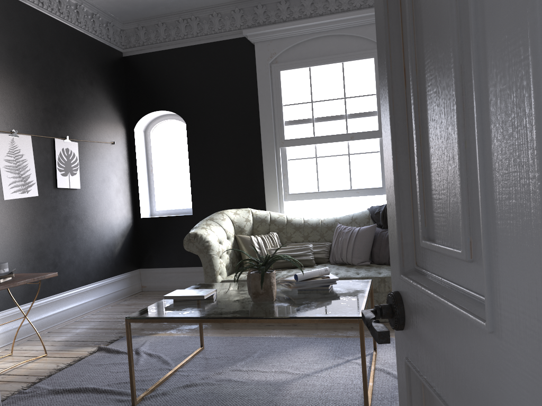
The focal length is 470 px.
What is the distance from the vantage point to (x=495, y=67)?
0.50 metres

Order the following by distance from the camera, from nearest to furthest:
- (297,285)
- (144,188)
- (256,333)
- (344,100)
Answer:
(297,285) → (256,333) → (344,100) → (144,188)

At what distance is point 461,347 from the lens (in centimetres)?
64

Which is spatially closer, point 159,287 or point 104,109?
point 104,109

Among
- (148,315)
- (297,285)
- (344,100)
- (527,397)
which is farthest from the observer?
(344,100)

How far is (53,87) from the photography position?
17.8ft

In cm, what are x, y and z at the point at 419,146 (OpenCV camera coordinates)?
(25, -11, 81)

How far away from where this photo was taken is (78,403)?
302cm

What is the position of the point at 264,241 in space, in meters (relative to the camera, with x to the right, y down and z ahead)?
(-0.07, 0.34, 5.43)

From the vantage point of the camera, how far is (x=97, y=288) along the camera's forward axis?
5.95m

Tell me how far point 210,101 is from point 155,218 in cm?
187

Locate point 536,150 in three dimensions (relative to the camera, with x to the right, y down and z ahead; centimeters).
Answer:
(24, -6, 42)

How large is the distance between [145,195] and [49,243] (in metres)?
2.05

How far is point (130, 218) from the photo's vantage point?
6.82 meters

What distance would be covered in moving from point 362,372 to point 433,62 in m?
2.13

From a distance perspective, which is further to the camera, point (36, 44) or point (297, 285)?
point (36, 44)

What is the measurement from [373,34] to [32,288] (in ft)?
16.2

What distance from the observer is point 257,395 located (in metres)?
2.95

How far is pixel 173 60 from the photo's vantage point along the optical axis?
669 cm

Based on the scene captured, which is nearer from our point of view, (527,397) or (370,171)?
(527,397)

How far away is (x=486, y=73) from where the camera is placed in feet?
1.69

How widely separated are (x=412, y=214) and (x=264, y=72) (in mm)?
5655

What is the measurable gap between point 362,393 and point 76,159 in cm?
444
